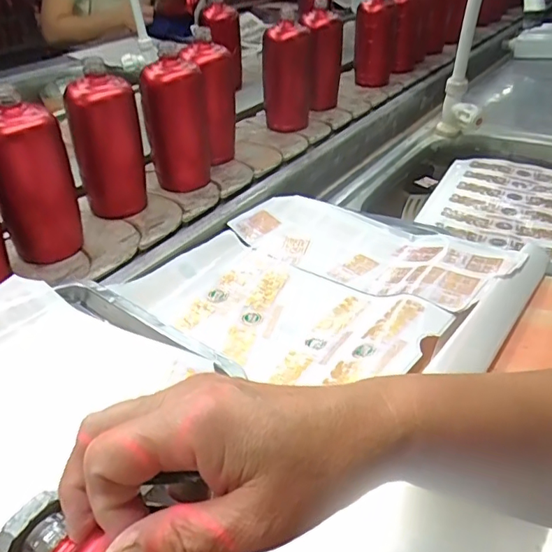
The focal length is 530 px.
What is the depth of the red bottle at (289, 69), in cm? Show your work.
Edge pixels: (286, 20), (286, 132)
Actual size: about 20.7 cm
Size in the image = 132 - 20 = 112 px
Depth = focal length * actual size / size in the image = 530 * 20.7 / 112 = 98.0 cm
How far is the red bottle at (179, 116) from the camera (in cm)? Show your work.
Edge pixels: (168, 57), (182, 192)
Actual size: about 19.3 cm
Size in the image = sqrt((182 - 168)^2 + (192 - 57)^2) = 136 px
Depth = focal length * actual size / size in the image = 530 * 19.3 / 136 = 75.2 cm
